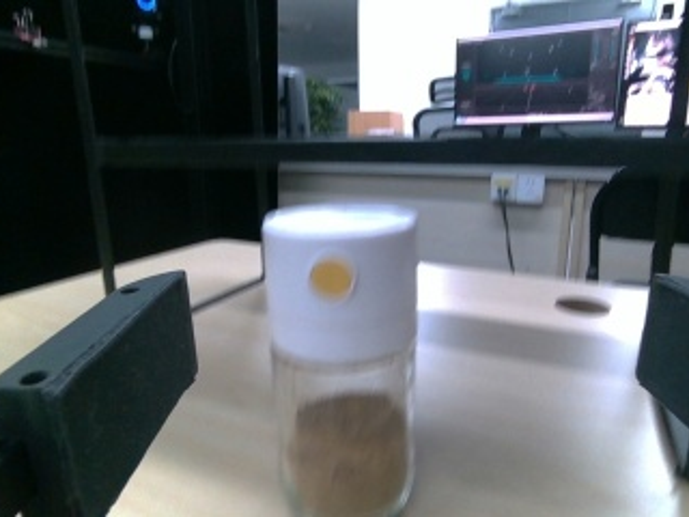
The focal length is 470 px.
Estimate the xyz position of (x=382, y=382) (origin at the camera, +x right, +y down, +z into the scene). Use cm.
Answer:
(1.5, 4.7, 17.8)

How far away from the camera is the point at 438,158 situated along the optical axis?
236 mm

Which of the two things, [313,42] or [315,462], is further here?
[313,42]

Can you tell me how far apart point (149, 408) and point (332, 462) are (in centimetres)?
12.5

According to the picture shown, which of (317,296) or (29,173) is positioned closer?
(317,296)

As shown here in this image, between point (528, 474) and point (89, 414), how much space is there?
0.748 ft

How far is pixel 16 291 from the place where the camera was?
51.82 inches

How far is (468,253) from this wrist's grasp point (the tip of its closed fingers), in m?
1.707

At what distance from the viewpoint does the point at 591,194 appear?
1510 mm

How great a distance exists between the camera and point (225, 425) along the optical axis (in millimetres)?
285

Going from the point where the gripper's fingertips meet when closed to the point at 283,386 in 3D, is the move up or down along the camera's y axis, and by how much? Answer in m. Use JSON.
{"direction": "down", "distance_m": 0.045}

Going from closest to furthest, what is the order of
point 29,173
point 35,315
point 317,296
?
1. point 317,296
2. point 35,315
3. point 29,173

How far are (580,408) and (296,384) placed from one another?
200mm

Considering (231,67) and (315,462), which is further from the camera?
(231,67)

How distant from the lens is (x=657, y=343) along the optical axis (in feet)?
0.300

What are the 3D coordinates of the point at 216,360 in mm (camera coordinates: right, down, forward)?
(-98, 79, 367)

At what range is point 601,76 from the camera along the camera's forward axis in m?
1.720

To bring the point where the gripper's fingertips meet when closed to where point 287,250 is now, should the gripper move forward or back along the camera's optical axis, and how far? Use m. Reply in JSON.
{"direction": "forward", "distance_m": 0.054}

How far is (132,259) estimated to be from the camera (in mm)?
1629

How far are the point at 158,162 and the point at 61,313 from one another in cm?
23.1

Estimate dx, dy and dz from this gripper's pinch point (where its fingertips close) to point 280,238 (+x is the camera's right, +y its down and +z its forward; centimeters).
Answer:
(-3.8, -1.4, 5.5)

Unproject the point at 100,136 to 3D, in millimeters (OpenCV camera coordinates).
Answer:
(-745, -373, 1472)

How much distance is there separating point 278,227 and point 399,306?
0.172 ft

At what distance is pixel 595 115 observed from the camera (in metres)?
1.748

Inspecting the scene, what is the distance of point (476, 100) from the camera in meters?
1.954

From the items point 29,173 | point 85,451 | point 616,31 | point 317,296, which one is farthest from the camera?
point 616,31

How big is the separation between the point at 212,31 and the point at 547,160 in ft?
5.488
